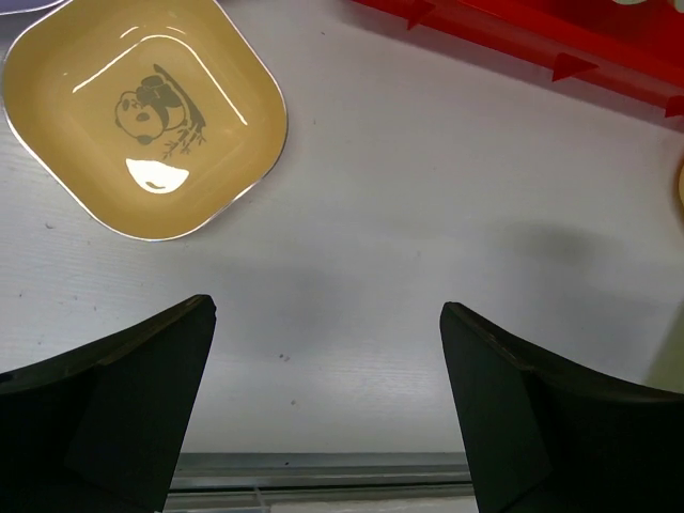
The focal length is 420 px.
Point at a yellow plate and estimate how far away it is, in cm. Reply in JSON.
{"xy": [141, 100], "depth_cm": 27.7}
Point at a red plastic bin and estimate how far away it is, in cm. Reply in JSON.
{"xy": [623, 48], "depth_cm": 30.2}
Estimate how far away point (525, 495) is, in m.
0.082
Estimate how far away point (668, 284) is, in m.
0.460
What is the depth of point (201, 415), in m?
0.323
